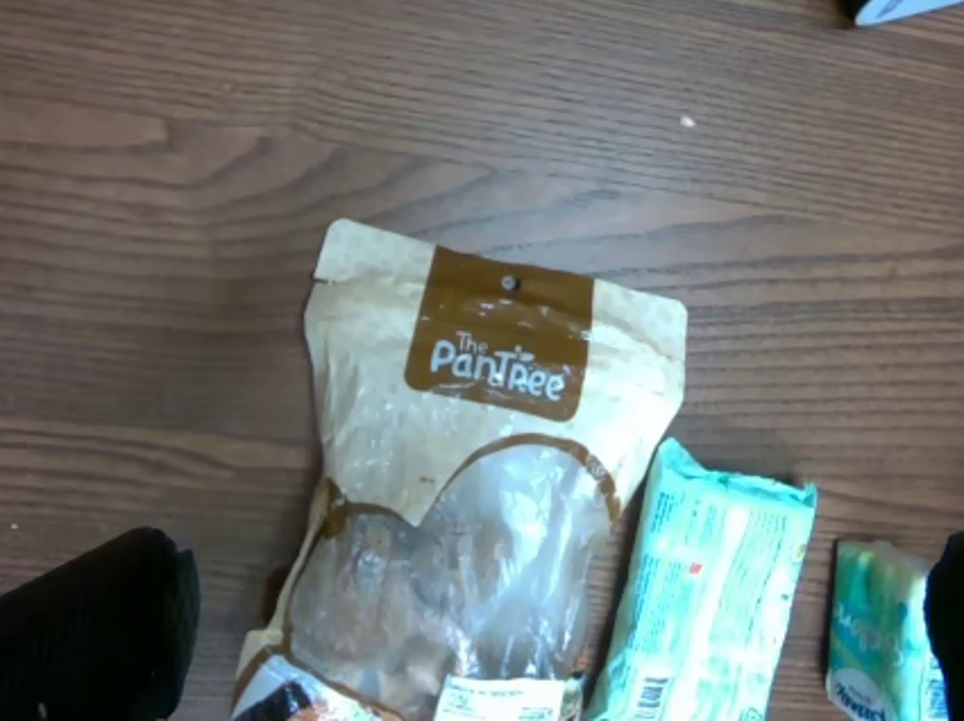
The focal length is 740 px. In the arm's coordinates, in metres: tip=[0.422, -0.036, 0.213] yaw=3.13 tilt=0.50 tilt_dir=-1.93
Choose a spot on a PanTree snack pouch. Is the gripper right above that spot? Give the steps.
PanTree snack pouch: pixel (502, 368)
Where the gripper would land: (443, 408)
Error right in the image: about 0.023 m
Error up in the image: about 0.015 m
Image right, in the arm's axes = (cos(yaw), sin(yaw)) = (cos(3.13), sin(3.13)) = (-1.000, 0.012)
Image up, in the arm's axes = (-sin(yaw), cos(yaw)) = (-0.012, -1.000)
Move = error right * image right + error up * image up = 0.023 * (-1.000, 0.012) + 0.015 * (-0.012, -1.000) = (-0.023, -0.015) m
Target = tip + move = (0.422, -0.036) + (-0.023, -0.015) = (0.399, -0.051) m
Distance to move = sqrt((-0.023)^2 + (-0.015)^2) = 0.027 m
Lined up (within 0.02 m)? 0.027 >= 0.02, so no
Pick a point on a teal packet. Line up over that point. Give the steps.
Teal packet: pixel (724, 536)
Where the gripper would land: (443, 408)
Error right in the image: about 0.117 m
Error up in the image: about -0.055 m
Image right, in the arm's axes = (cos(yaw), sin(yaw)) = (cos(3.13), sin(3.13)) = (-1.000, 0.012)
Image up, in the arm's axes = (-sin(yaw), cos(yaw)) = (-0.012, -1.000)
Move = error right * image right + error up * image up = 0.117 * (-1.000, 0.012) + (-0.055) * (-0.012, -1.000) = (-0.116, 0.056) m
Target = tip + move = (0.422, -0.036) + (-0.116, 0.056) = (0.306, 0.020) m
Distance to move = sqrt((-0.116)^2 + 0.056^2) = 0.129 m
Lined up before the move (within 0.02 m)? 0.129 >= 0.02, so no
